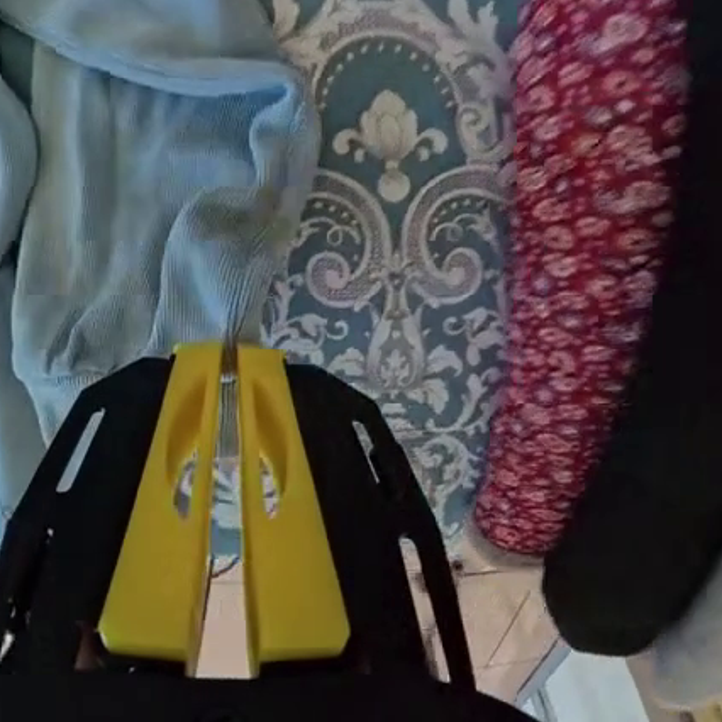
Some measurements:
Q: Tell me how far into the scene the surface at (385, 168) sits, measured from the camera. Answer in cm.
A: about 28.5 cm
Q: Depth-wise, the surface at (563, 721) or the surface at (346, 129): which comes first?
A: the surface at (346, 129)
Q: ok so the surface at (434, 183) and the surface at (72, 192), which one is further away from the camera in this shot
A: the surface at (434, 183)
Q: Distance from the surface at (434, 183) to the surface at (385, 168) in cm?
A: about 3.3 cm
